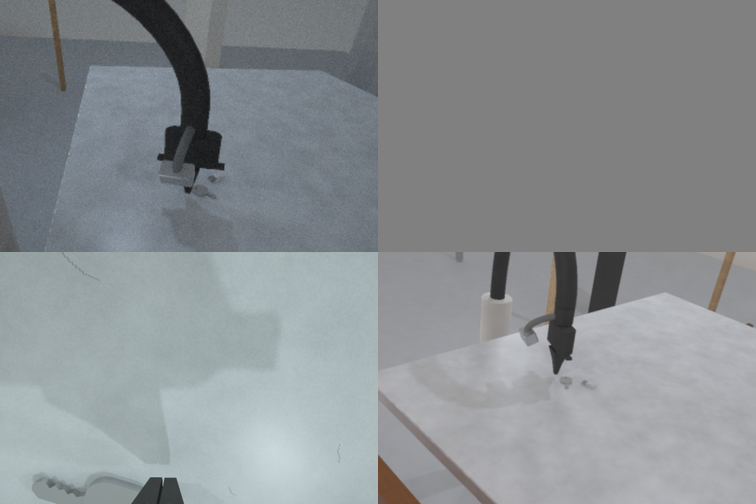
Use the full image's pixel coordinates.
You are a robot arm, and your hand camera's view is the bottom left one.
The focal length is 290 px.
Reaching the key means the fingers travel 28 millimeters to the left, 14 millimeters down and 6 millimeters forward.
